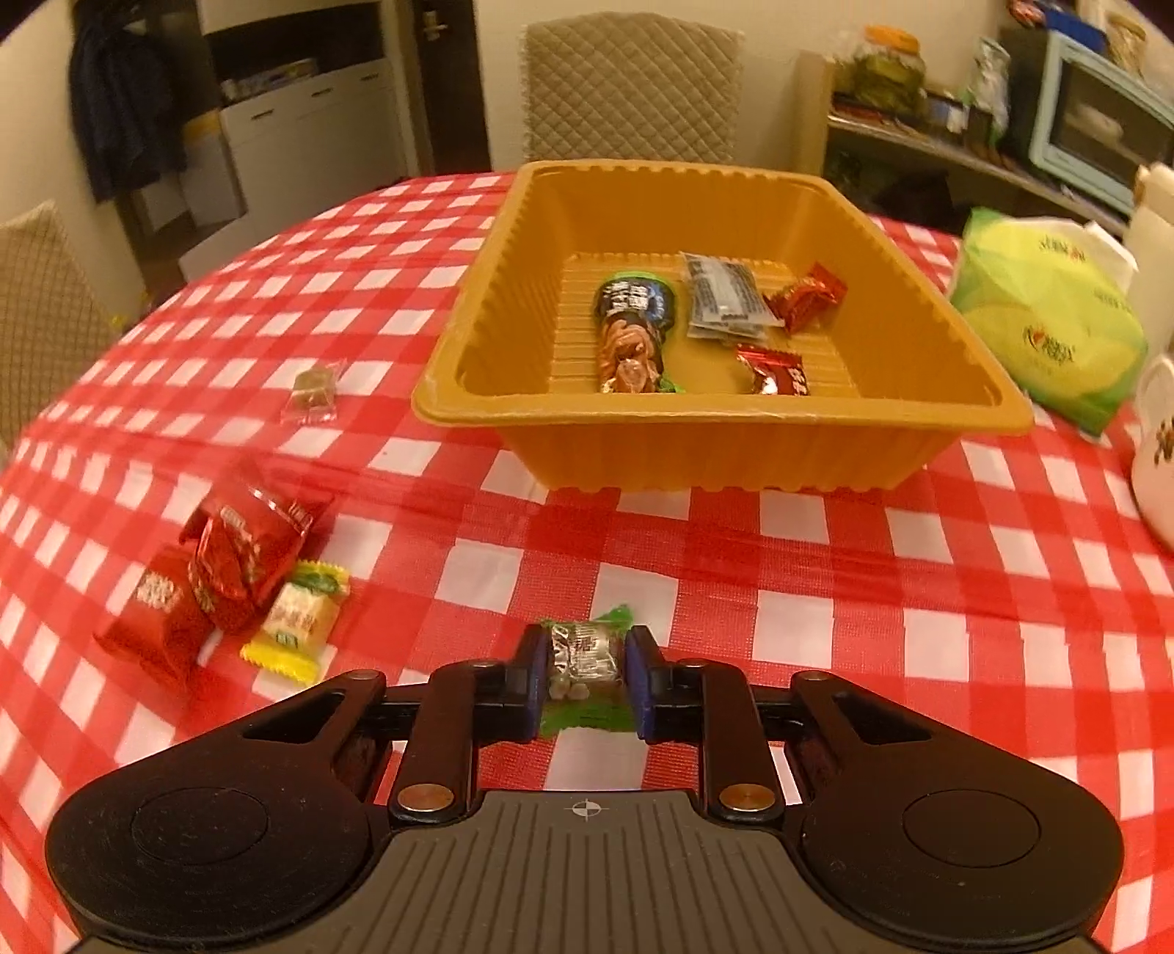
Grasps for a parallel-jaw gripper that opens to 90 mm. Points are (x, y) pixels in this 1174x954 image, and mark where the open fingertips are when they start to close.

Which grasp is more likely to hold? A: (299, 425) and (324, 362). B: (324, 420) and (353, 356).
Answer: A

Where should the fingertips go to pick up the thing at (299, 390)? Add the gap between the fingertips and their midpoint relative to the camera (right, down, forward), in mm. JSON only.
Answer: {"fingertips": [[264, 401], [373, 378]], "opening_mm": 68, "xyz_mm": [-146, -64, 268]}

